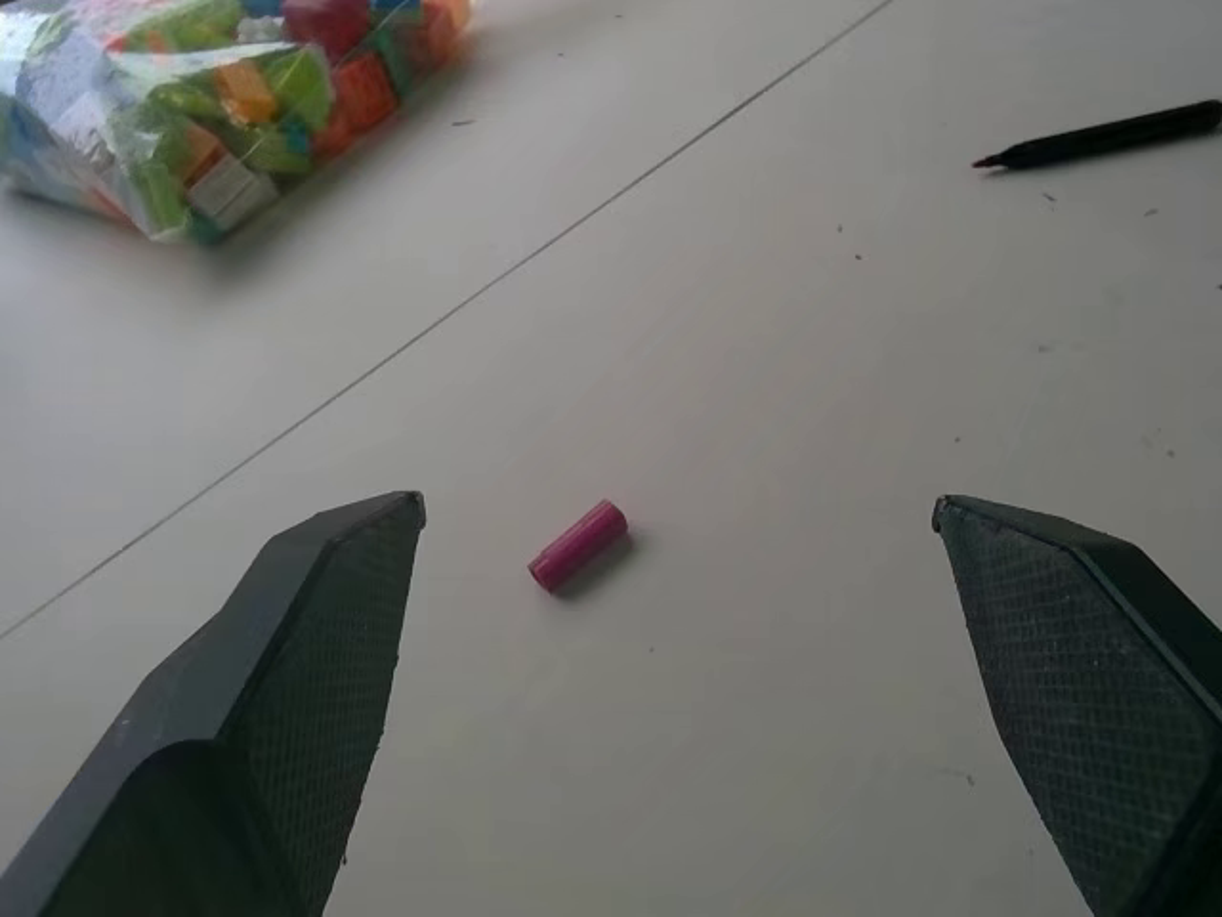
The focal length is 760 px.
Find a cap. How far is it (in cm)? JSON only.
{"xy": [575, 545], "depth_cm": 22.8}
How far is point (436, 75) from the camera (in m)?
0.47
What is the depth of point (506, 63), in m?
0.46
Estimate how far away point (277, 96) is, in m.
0.40
